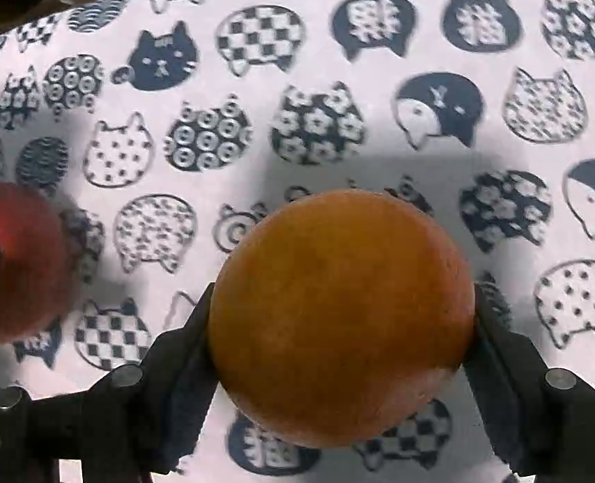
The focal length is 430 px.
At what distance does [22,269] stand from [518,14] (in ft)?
0.806

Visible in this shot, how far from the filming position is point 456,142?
0.170 metres

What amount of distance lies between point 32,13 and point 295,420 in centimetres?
82.9

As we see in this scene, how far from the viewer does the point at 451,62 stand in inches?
6.63

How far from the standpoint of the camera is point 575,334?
0.147m

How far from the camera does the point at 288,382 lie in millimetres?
84

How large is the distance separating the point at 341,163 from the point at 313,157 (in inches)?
0.48

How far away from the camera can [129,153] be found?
0.195m

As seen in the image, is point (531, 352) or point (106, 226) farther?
point (106, 226)

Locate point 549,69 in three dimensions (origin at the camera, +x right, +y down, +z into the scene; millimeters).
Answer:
(115, -77, 161)

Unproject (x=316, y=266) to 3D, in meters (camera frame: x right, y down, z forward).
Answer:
(0.004, 0.005, 0.083)

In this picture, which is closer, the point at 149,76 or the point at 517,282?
the point at 517,282

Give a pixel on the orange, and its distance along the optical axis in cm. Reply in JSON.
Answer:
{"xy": [341, 317], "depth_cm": 8.0}

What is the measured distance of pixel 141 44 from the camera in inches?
7.58

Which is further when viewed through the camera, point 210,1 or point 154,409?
point 210,1

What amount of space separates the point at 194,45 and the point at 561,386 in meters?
0.198

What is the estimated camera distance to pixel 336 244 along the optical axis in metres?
0.084

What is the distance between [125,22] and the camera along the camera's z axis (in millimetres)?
192
